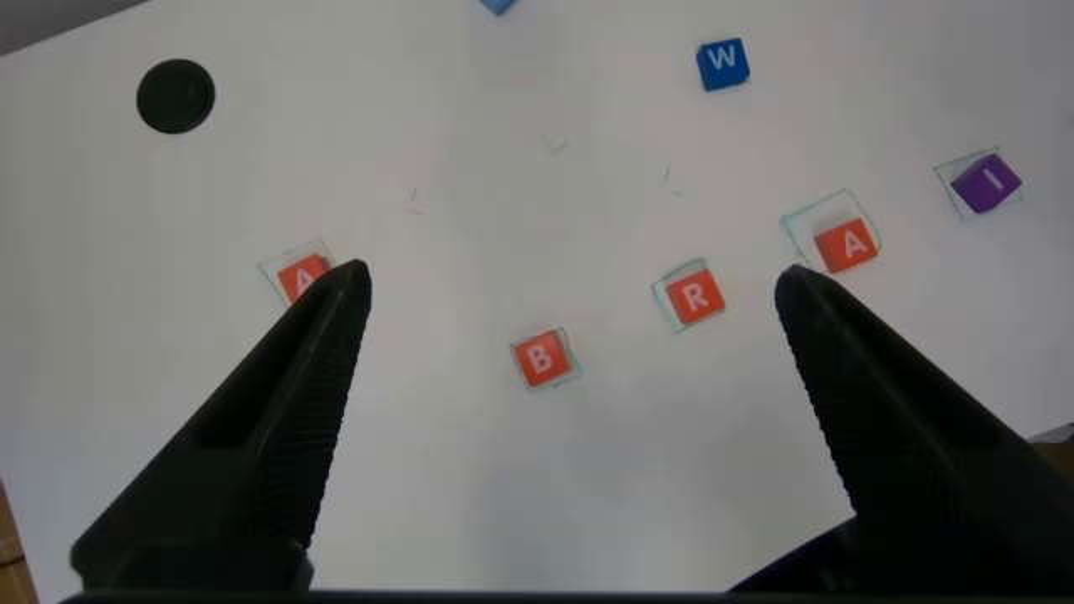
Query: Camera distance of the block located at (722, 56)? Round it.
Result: about 39 cm
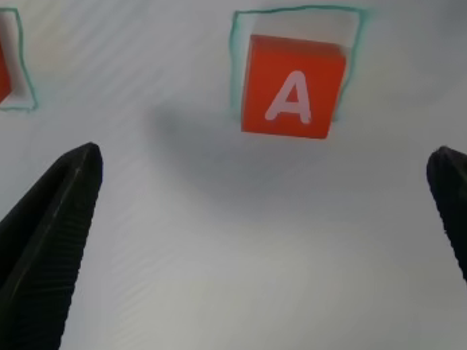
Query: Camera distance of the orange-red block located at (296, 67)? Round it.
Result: about 13 cm
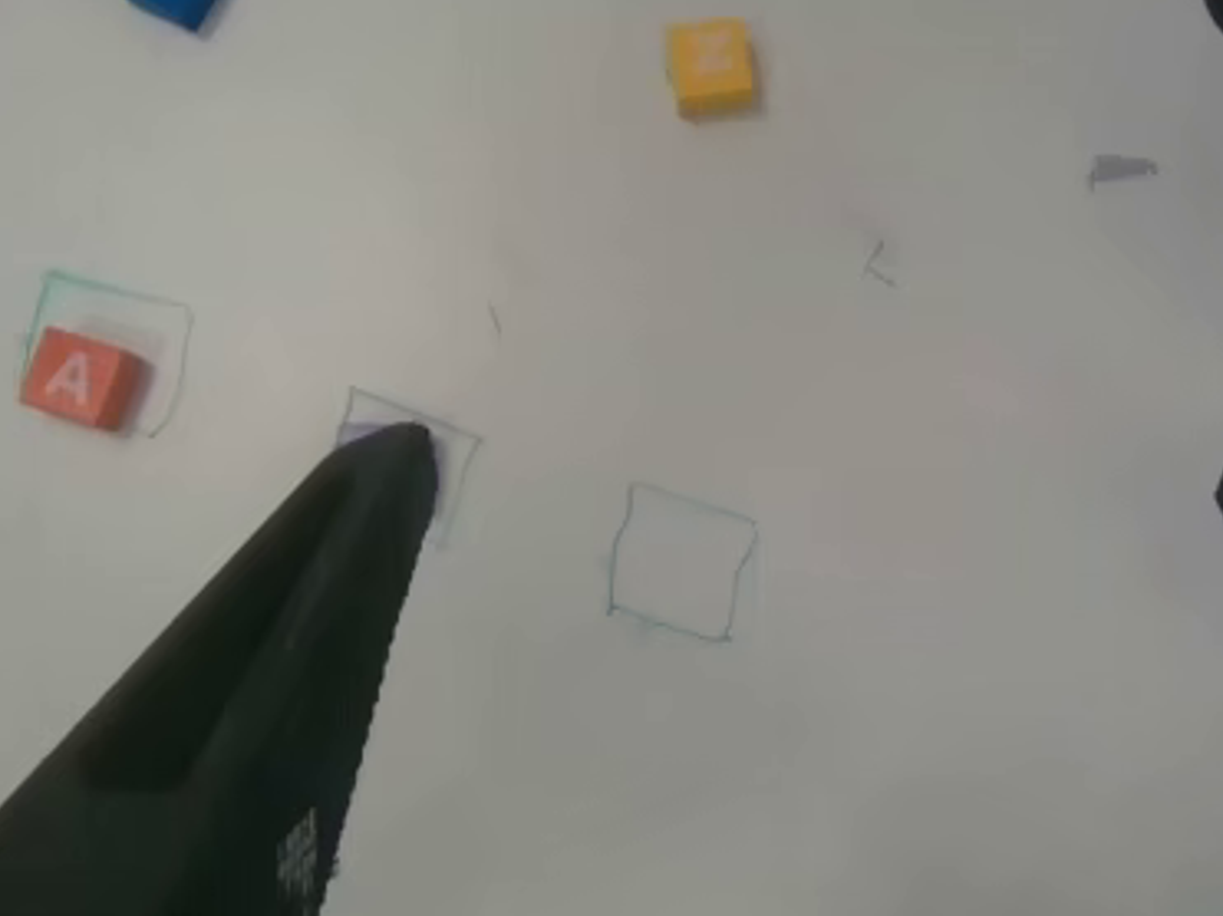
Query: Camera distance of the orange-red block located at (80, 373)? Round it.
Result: about 38 cm
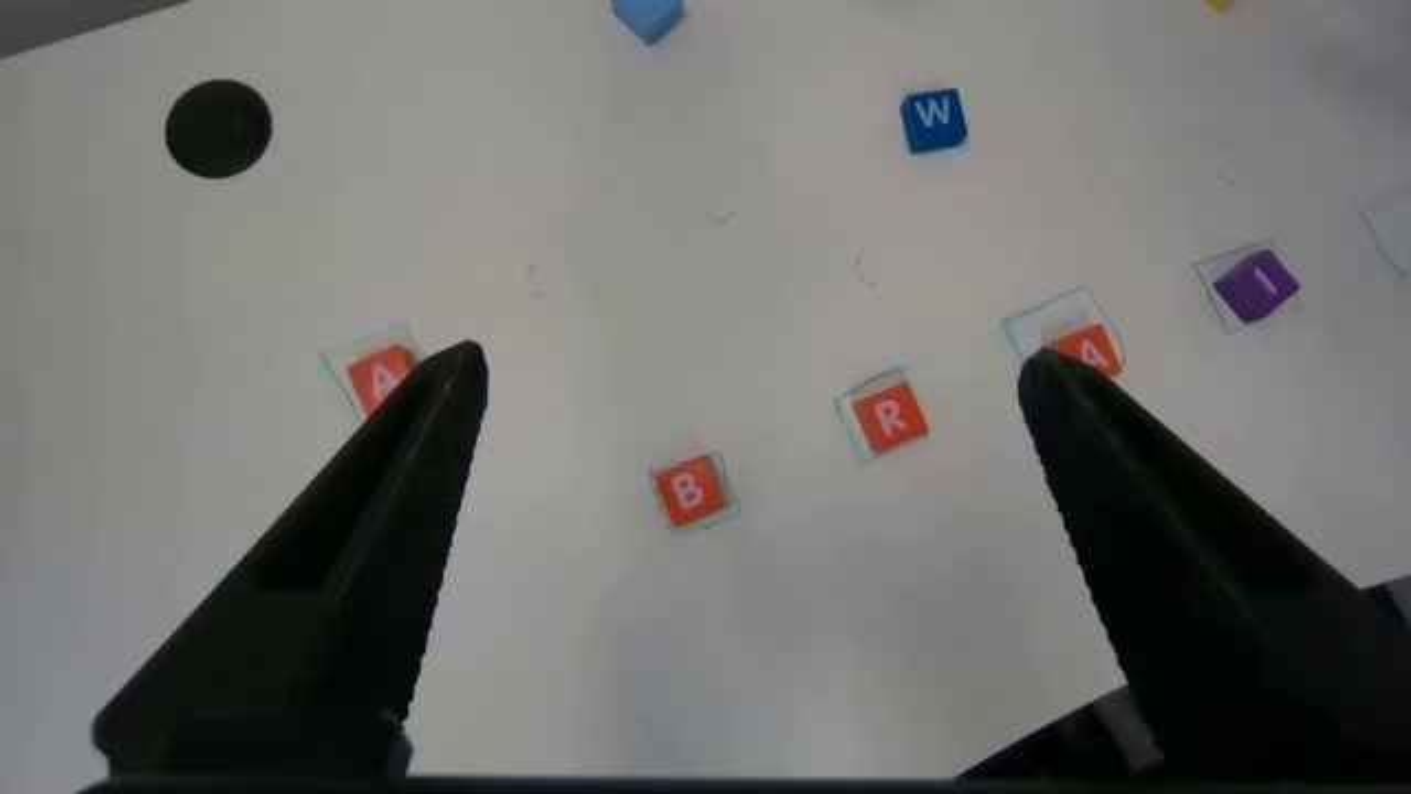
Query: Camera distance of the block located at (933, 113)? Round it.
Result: about 40 cm
